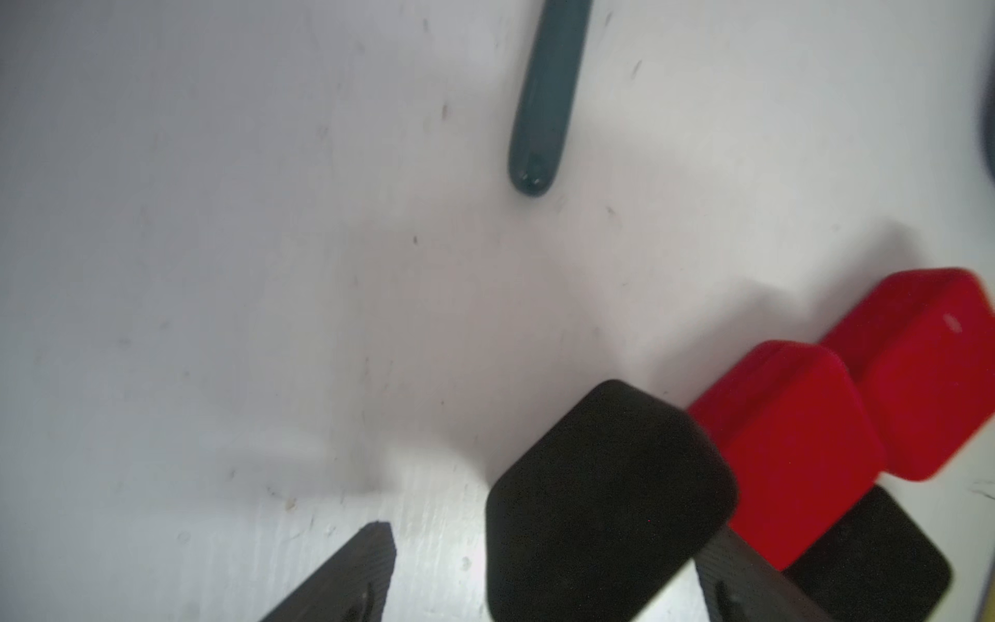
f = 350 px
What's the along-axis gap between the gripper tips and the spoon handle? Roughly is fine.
6 cm
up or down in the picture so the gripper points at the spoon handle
up
